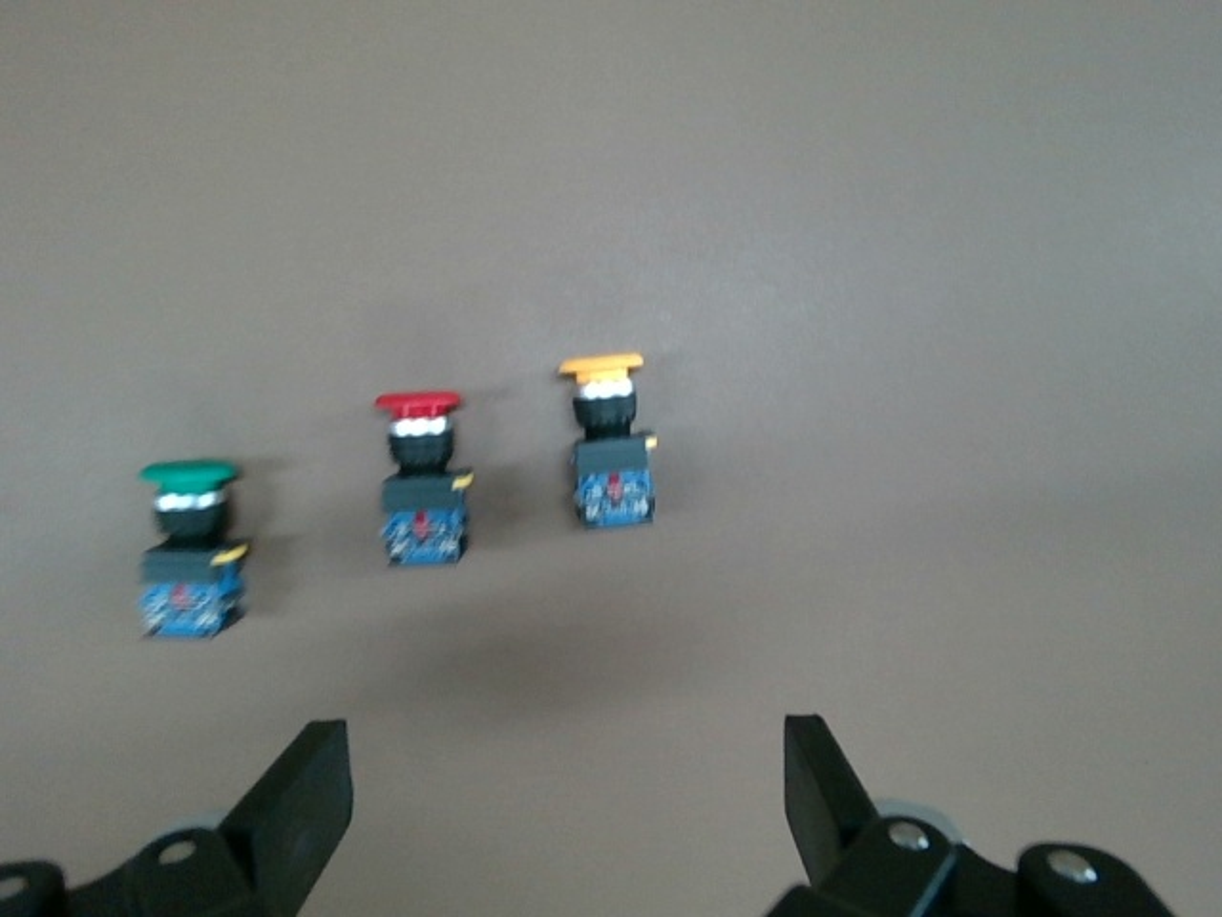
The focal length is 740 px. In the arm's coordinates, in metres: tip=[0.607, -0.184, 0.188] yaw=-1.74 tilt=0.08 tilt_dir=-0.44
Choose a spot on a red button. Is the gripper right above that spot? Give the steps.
Red button: at (421, 478)
Spot straight below the gripper: (581, 564)
Error right in the image ≈ -0.072 m
Error up in the image ≈ 0.046 m
Image right, in the arm's axes = (cos(yaw), sin(yaw)) = (cos(-1.74), sin(-1.74)) = (-0.168, -0.986)
Image up, in the arm's axes = (-sin(yaw), cos(yaw)) = (0.986, -0.168)
Move = error right × image right + error up × image up = -0.072 × (-0.168, -0.986) + 0.046 × (0.986, -0.168) = (0.057, 0.063) m
Target = tip + move = (0.607, -0.184) + (0.057, 0.063) = (0.664, -0.121) m
Distance to move = √(0.057² + 0.063²) = 0.085 m
Lined up (within 0.02 m)? 0.085 ≥ 0.02, so no
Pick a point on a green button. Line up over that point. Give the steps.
Green button: at (193, 543)
Spot straight below the gripper: (581, 564)
Error right in the image ≈ -0.180 m
Error up in the image ≈ 0.017 m
Image right, in the arm's axes = (cos(yaw), sin(yaw)) = (cos(-1.74), sin(-1.74)) = (-0.168, -0.986)
Image up, in the arm's axes = (-sin(yaw), cos(yaw)) = (0.986, -0.168)
Move = error right × image right + error up × image up = -0.180 × (-0.168, -0.986) + 0.017 × (0.986, -0.168) = (0.047, 0.175) m
Target = tip + move = (0.607, -0.184) + (0.047, 0.175) = (0.654, -0.009) m
Distance to move = √(0.047² + 0.175²) = 0.181 m
Already lined up (within 0.02 m)? 0.181 ≥ 0.02, so no
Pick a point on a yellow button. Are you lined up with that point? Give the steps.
Yellow button: at (613, 449)
Spot straight below the gripper: (581, 564)
Error right in the image ≈ 0.017 m
Error up in the image ≈ 0.058 m
Image right, in the arm's axes = (cos(yaw), sin(yaw)) = (cos(-1.74), sin(-1.74)) = (-0.168, -0.986)
Image up, in the arm's axes = (-sin(yaw), cos(yaw)) = (0.986, -0.168)
Move = error right × image right + error up × image up = 0.017 × (-0.168, -0.986) + 0.058 × (0.986, -0.168) = (0.054, -0.027) m
Target = tip + move = (0.607, -0.184) + (0.054, -0.027) = (0.661, -0.211) m
Distance to move = √(0.054² + (-0.027)²) = 0.060 m
Lined up (within 0.02 m)? 0.060 ≥ 0.02, so no
